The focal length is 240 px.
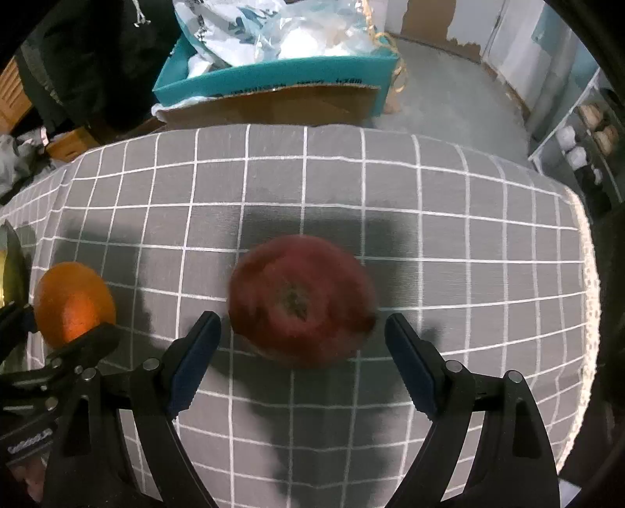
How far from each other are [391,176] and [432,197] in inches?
1.30

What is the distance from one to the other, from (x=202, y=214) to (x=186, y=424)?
15.1 cm

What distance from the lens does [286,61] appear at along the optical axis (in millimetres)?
231

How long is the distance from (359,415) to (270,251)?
11.7cm

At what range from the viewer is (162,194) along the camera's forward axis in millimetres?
160

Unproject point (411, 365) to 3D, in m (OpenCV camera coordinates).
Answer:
(0.043, 0.044, 0.080)

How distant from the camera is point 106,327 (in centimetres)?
9.8

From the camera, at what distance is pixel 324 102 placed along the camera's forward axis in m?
0.306

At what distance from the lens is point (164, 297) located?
146 mm

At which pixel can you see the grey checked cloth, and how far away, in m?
[469, 203], 0.143 m

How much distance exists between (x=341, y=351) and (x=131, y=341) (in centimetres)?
15.1

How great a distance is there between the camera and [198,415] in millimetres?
125

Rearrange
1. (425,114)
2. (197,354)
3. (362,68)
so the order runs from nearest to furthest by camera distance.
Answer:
(197,354)
(362,68)
(425,114)

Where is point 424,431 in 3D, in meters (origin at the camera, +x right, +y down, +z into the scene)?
(0.083, 0.122, 0.115)

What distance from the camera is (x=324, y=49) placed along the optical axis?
253 mm

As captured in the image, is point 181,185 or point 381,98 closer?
point 181,185

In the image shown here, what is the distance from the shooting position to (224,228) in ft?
0.509

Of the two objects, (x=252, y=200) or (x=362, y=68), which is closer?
(x=252, y=200)
